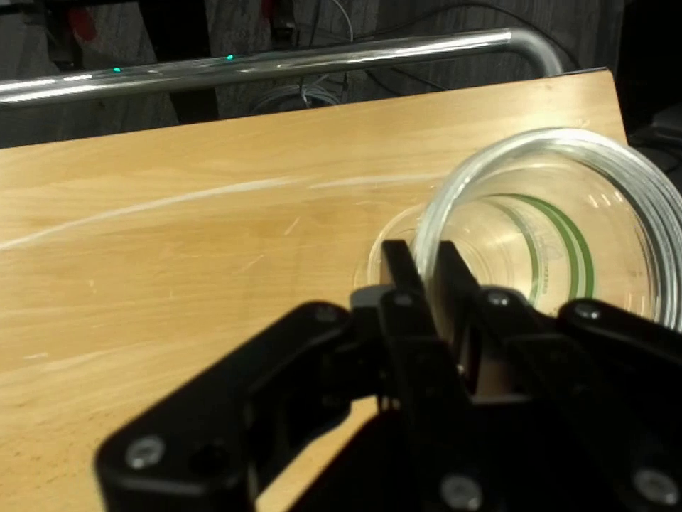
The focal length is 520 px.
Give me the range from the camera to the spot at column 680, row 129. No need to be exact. 155 cm.
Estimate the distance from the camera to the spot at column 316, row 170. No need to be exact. 41 cm.
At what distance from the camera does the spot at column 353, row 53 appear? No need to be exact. 49 cm.
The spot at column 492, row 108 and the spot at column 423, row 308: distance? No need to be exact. 36 cm.
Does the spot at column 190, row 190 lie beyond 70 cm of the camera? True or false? False.
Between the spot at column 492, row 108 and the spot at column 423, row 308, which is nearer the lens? The spot at column 423, row 308.
